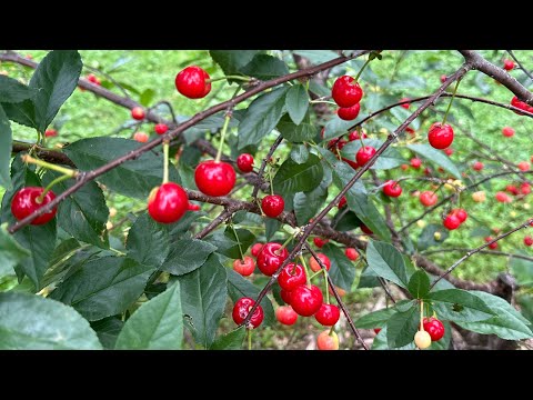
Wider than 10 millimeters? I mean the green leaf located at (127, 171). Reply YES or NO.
YES
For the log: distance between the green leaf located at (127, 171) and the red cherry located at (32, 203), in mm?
76 millimeters
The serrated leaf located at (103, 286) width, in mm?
28 millimeters
